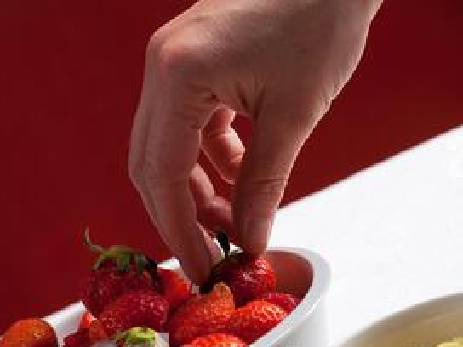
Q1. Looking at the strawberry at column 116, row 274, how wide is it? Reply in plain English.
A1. 3.4 centimeters wide.

